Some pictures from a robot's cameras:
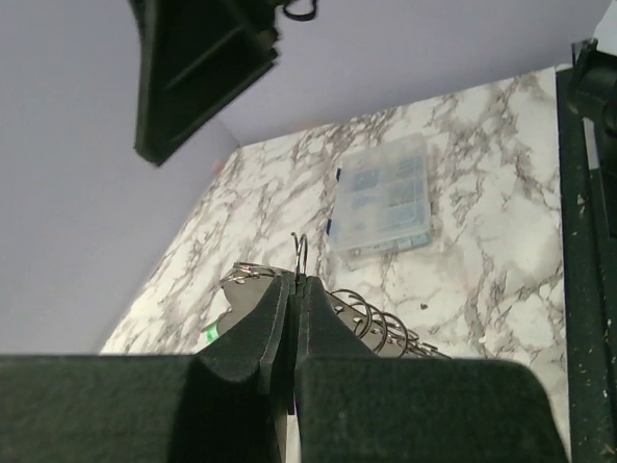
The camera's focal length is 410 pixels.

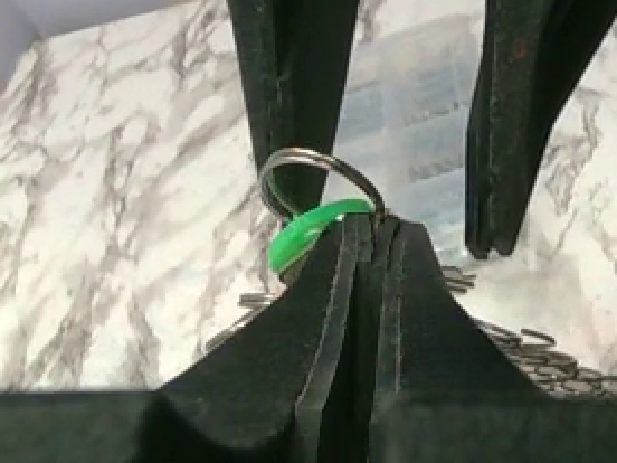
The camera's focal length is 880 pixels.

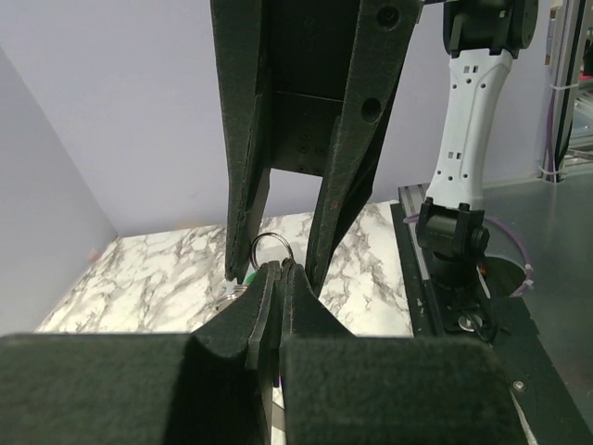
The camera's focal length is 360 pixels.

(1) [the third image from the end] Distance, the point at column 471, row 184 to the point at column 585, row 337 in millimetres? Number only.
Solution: 254
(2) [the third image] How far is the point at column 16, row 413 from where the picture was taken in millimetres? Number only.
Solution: 30
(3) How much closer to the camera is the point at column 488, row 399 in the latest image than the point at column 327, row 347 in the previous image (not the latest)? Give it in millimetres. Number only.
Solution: 65
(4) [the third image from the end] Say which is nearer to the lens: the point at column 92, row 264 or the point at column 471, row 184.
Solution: point at column 471, row 184
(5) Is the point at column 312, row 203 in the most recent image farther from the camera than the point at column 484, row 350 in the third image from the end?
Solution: Yep.
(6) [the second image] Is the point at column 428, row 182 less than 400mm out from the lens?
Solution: Nope.
